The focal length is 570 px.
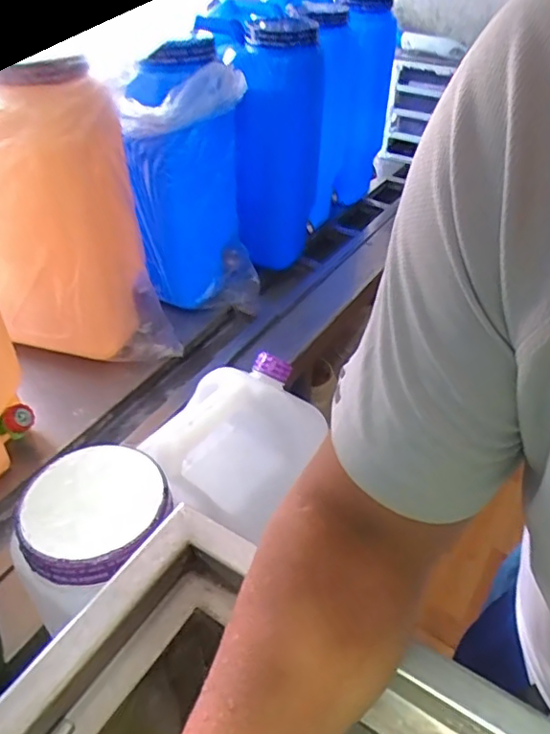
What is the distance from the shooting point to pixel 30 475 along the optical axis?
2.459ft

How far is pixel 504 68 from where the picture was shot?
19.7 centimetres

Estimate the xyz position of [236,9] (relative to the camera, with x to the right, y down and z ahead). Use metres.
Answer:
(-0.072, -0.666, 1.063)

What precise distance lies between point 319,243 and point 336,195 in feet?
0.372

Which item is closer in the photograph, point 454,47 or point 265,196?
point 265,196

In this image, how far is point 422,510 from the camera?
11.33 inches

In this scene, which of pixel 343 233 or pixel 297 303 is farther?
pixel 343 233

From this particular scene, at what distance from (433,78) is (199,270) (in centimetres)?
85.0

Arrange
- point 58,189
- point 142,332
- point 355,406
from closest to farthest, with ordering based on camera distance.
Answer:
point 355,406, point 58,189, point 142,332

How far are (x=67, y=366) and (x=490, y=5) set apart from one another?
1278 millimetres

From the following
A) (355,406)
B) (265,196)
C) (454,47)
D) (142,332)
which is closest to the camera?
(355,406)

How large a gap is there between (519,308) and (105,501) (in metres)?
0.373

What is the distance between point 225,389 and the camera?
22.64 inches

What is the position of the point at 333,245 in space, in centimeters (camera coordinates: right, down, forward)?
(14.3, -29.5, 139.0)

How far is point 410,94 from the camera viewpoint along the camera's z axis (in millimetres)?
1542

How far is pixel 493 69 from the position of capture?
20.1cm

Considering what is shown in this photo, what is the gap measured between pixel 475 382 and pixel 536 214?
0.075 m

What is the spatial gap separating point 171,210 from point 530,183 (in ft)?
2.514

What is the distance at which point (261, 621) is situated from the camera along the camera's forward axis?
0.313 metres

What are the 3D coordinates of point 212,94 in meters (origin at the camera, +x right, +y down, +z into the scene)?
(-0.088, -0.381, 0.799)

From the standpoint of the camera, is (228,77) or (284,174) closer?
(228,77)

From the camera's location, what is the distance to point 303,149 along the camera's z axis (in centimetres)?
104.2

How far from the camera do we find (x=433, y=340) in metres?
0.243
